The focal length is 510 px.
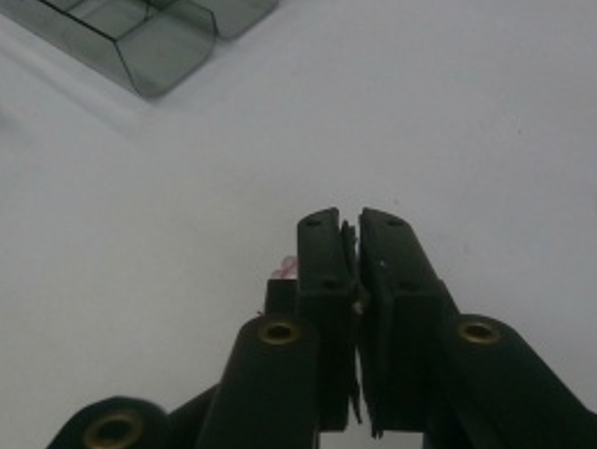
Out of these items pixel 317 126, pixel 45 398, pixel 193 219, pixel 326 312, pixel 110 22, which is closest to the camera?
pixel 326 312

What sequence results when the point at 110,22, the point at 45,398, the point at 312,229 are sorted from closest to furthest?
the point at 312,229, the point at 45,398, the point at 110,22

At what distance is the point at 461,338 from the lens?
0.072 m

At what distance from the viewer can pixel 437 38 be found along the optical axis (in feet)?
0.963

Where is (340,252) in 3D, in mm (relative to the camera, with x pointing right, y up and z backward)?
(8, -5, -91)

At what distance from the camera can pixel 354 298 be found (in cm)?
8.2

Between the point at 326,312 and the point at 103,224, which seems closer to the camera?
the point at 326,312

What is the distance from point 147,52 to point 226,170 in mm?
81

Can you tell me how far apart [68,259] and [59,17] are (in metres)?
0.133

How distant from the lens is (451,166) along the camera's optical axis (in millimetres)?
239

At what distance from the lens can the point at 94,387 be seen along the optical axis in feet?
0.634

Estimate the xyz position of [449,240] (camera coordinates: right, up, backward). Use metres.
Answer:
(0.065, -0.007, -0.217)

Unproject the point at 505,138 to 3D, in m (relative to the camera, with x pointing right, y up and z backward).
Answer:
(0.101, 0.042, -0.246)

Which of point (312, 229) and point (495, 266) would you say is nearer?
point (312, 229)

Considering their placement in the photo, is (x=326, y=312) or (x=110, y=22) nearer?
(x=326, y=312)

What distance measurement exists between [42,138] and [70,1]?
121mm

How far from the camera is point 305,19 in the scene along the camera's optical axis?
0.313m

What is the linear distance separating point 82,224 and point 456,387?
212mm

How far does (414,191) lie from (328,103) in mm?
72

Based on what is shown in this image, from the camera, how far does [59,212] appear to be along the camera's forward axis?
24.3 cm

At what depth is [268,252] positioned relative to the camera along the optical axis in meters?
0.221

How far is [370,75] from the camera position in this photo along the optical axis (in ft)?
0.917

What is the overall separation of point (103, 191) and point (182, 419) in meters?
0.204
